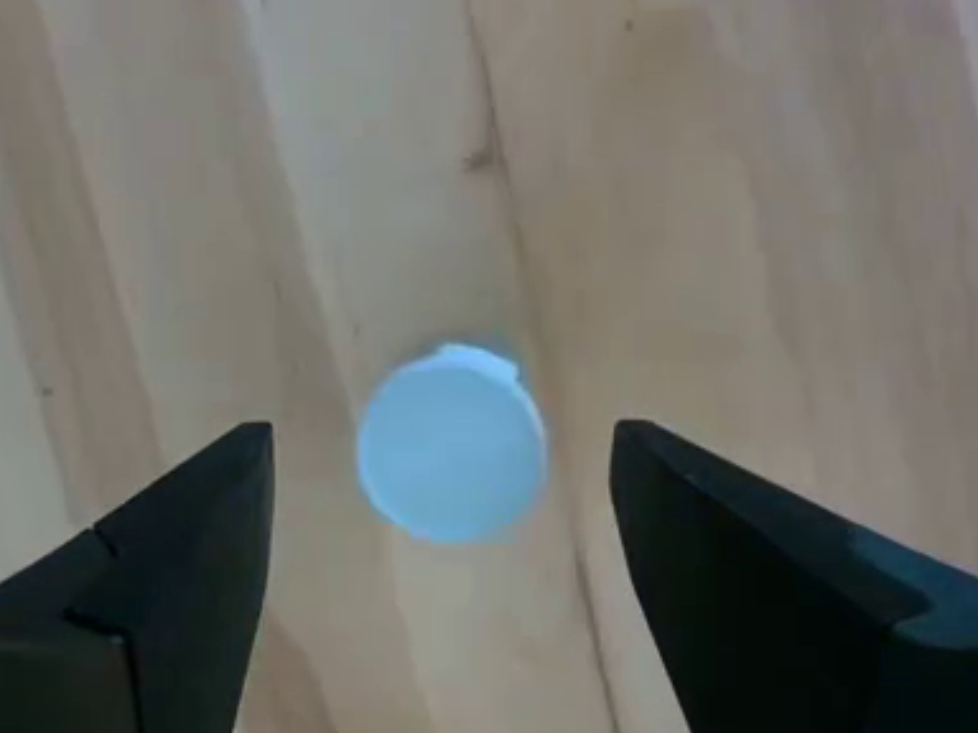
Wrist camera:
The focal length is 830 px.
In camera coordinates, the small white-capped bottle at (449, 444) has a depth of 12 cm.
